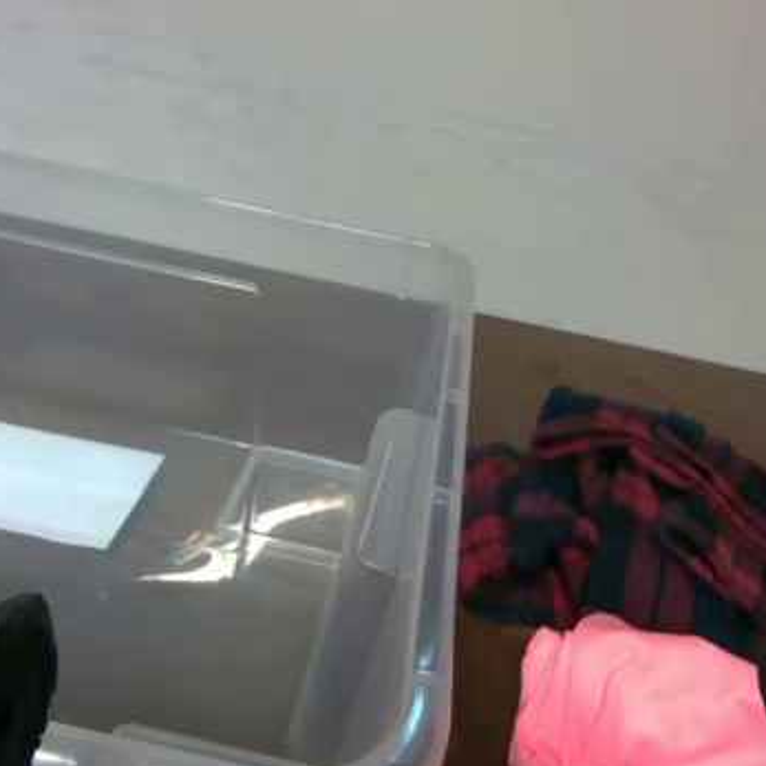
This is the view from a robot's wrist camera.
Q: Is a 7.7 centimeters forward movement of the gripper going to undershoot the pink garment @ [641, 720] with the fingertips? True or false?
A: True.
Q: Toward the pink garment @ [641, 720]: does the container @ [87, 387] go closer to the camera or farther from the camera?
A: Closer.
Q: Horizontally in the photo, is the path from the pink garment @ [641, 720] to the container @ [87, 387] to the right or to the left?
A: Left.
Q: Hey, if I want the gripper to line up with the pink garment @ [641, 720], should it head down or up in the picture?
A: Down.
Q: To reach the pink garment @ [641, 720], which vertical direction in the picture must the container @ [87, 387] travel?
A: Down.
